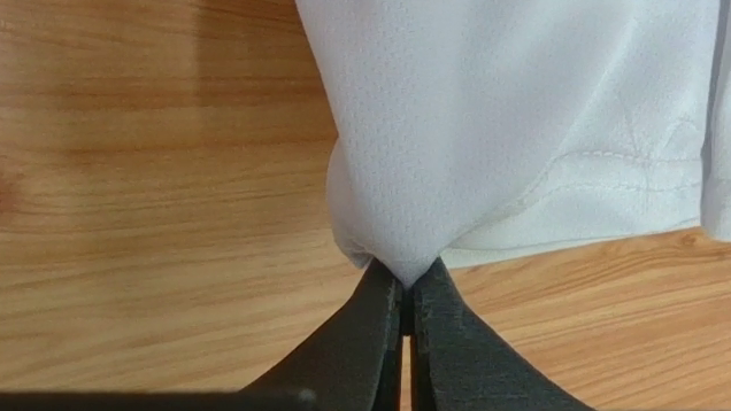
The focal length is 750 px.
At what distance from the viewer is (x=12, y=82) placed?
0.140 m

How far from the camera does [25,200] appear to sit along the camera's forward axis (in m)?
0.149

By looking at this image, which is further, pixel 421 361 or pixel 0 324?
pixel 0 324

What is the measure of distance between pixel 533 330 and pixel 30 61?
0.471 feet

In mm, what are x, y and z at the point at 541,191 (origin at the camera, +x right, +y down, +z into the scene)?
(40, -3, 166)

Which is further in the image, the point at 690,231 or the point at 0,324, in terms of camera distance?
the point at 690,231

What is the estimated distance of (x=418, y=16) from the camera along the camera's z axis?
0.145 m

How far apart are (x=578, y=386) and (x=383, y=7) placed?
0.139 m

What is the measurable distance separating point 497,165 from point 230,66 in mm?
58

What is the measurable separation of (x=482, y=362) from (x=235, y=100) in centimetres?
8.9

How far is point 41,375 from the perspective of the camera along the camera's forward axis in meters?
0.164

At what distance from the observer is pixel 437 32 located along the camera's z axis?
0.147 metres

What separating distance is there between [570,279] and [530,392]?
0.439ft

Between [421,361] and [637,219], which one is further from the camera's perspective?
[637,219]

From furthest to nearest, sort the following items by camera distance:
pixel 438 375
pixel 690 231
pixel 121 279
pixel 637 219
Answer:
pixel 690 231, pixel 637 219, pixel 121 279, pixel 438 375

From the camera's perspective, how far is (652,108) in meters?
0.177

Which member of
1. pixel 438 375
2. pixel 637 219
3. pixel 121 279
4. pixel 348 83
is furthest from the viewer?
pixel 637 219

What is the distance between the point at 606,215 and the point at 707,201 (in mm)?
35

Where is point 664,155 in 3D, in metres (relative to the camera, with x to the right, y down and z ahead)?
(0.076, -0.013, 0.183)

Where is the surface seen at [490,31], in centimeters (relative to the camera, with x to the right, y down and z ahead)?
(2.6, -3.7, 15.4)

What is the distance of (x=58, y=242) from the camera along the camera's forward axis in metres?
0.154

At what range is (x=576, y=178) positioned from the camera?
0.564 ft

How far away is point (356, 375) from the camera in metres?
0.084
